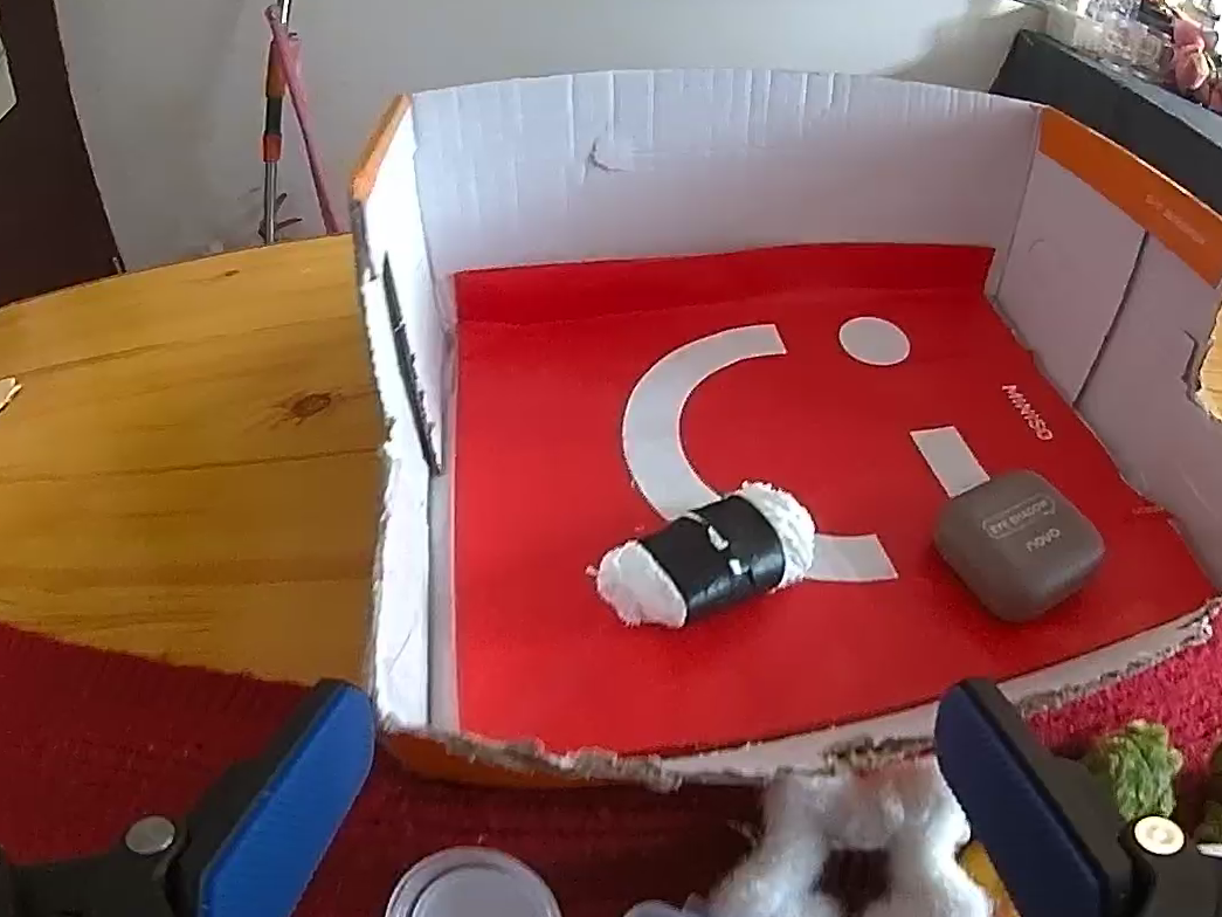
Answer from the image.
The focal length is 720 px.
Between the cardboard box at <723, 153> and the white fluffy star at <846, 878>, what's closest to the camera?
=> the white fluffy star
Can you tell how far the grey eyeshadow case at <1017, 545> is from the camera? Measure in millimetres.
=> 198 mm
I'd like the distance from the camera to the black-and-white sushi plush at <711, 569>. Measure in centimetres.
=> 19.0 cm
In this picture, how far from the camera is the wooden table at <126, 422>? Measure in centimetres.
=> 27.0 cm
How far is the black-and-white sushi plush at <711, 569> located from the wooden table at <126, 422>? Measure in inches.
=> 11.0 in
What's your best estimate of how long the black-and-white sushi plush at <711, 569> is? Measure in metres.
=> 0.063 m
